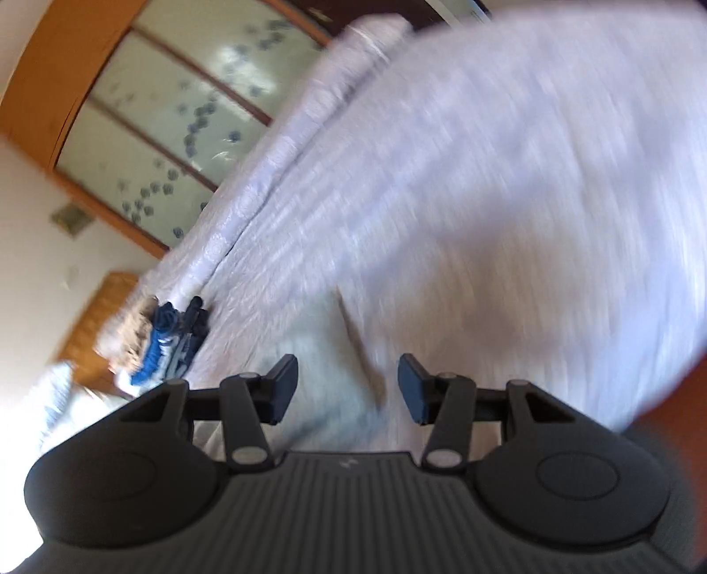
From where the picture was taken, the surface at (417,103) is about 515 mm away.
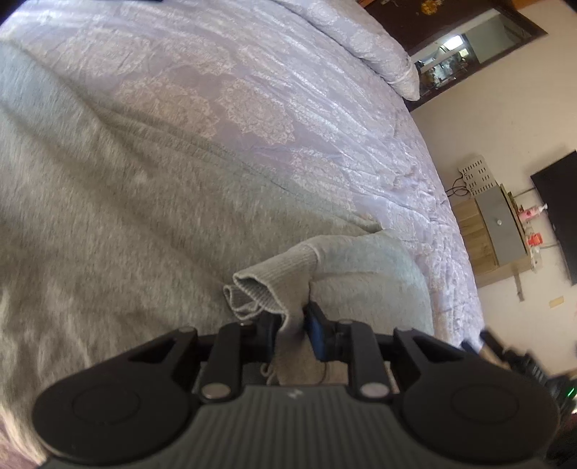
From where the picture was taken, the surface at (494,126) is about 1398 mm away.
